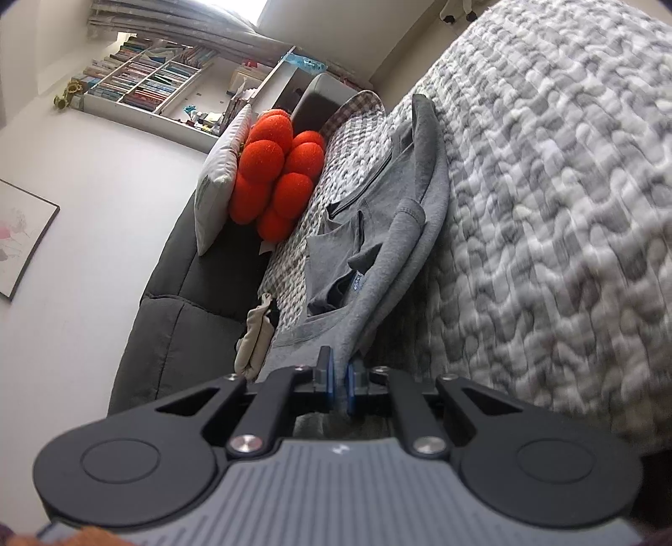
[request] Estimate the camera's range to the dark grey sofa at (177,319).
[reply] about 0.914 m
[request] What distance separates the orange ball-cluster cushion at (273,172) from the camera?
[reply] about 0.812 m
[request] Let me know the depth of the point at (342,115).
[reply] about 0.880 m
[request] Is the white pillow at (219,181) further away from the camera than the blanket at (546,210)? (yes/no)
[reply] yes
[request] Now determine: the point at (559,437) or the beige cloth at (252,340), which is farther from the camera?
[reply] the beige cloth at (252,340)
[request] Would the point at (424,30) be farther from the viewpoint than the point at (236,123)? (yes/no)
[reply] yes
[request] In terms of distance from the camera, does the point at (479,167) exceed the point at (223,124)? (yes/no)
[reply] no
